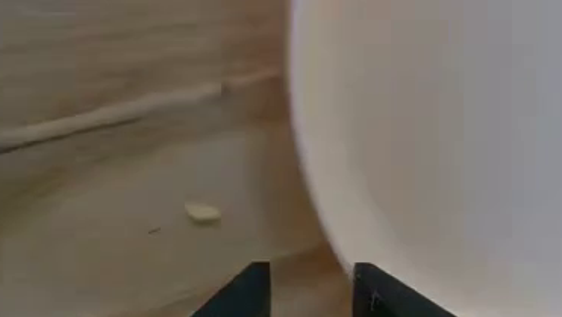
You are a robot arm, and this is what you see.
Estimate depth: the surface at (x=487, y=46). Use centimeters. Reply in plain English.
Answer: The estimated depth of the surface at (x=487, y=46) from the camera is 12.5 cm.
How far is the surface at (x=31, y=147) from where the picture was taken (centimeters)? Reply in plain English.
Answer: The distance between the lens and the surface at (x=31, y=147) is 10.4 cm.
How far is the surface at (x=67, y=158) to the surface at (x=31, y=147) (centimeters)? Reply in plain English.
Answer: Taking depth into account, the surface at (x=67, y=158) and the surface at (x=31, y=147) are 0.8 cm apart.
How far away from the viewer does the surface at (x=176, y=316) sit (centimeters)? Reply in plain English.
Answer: The scene depth at the surface at (x=176, y=316) is 12.1 cm.
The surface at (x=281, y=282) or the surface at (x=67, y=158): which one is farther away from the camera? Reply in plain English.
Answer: Of the surface at (x=281, y=282) and the surface at (x=67, y=158), the one sitting further away is the surface at (x=281, y=282).
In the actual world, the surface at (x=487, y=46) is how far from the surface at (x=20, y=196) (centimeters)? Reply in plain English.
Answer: The surface at (x=487, y=46) and the surface at (x=20, y=196) sit about 11.5 cm from each other.
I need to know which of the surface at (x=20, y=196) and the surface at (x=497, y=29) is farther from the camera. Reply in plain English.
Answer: Of the pair the surface at (x=20, y=196) and the surface at (x=497, y=29), the one farther out is the surface at (x=497, y=29).
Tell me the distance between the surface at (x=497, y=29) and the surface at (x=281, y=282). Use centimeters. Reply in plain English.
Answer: From the surface at (x=497, y=29) to the surface at (x=281, y=282) it is 8.5 cm.
